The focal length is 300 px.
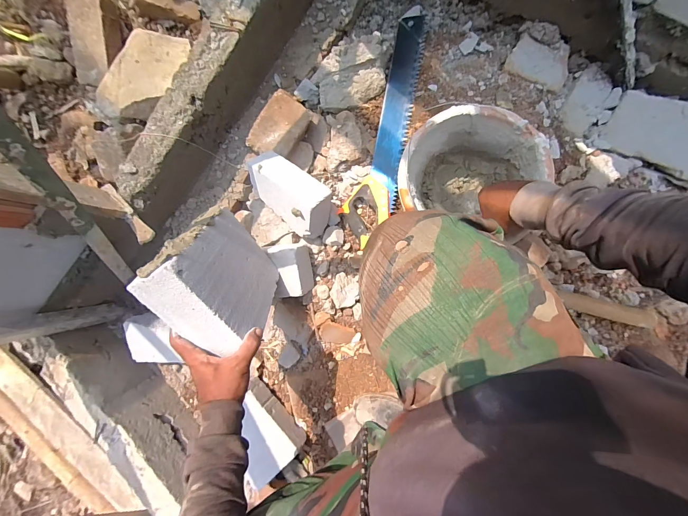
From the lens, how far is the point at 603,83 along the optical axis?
2.155ft

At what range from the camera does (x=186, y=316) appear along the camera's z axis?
450 millimetres

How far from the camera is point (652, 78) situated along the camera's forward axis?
0.63 meters

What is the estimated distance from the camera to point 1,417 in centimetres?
105.2

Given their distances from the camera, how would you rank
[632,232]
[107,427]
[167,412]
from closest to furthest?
[632,232] → [107,427] → [167,412]

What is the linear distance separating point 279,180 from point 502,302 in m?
0.54

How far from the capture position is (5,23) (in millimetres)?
872

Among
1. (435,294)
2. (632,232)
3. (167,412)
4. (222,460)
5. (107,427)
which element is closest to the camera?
(435,294)

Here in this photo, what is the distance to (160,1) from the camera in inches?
31.07

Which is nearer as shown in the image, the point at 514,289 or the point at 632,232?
the point at 514,289

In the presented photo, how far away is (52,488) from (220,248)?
1173 millimetres

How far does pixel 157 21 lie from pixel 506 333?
1.12 meters

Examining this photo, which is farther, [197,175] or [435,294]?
[197,175]

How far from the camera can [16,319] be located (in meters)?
0.62

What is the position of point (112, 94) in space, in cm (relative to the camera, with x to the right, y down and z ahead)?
(-58.2, -41.1, 76.4)

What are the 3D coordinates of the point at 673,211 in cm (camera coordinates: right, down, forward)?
(30.8, -4.4, 28.4)

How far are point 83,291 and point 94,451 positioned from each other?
631 millimetres

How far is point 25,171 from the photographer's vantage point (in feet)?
1.35

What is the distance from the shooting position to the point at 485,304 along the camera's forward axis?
259 millimetres

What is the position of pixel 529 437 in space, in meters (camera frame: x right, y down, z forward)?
(0.133, 0.129, 0.218)

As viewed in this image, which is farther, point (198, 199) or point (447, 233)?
point (198, 199)

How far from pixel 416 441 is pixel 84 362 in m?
0.81

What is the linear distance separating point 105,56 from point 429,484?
115.3cm
